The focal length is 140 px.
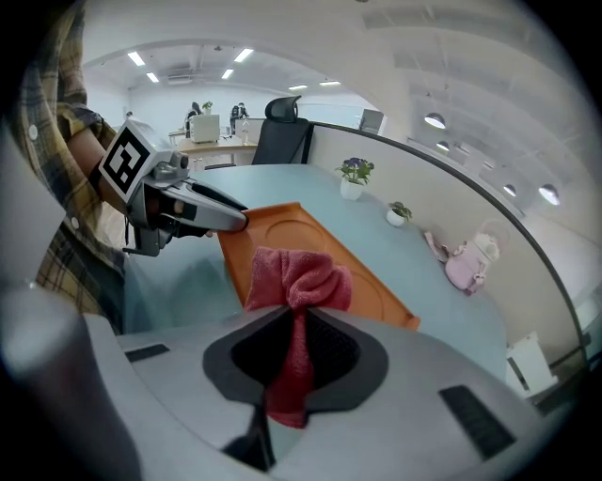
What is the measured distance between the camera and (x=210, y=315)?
15.8cm

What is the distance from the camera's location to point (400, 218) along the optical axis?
0.395 m

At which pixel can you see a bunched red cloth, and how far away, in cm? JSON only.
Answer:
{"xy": [299, 277], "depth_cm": 11.4}

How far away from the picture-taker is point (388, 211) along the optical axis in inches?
16.75

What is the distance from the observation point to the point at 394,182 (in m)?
0.494

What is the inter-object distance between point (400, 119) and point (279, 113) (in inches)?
210.10

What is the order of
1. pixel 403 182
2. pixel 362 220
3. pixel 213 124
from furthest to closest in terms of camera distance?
1. pixel 213 124
2. pixel 403 182
3. pixel 362 220

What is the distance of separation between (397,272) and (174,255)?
452 mm

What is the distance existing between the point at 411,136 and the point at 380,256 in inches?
249.51

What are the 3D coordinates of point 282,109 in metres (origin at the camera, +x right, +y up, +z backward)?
(-0.117, 0.799, -0.704)

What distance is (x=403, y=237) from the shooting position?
0.386 m

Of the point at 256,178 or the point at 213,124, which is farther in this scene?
the point at 213,124

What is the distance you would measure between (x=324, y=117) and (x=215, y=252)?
19.482 feet

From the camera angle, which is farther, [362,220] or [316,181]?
[316,181]

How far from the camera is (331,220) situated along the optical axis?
0.373 m

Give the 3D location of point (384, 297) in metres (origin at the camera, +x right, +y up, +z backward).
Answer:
(0.094, -0.069, -0.140)

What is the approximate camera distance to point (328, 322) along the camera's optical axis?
7.6 centimetres

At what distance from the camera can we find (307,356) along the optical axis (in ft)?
0.305
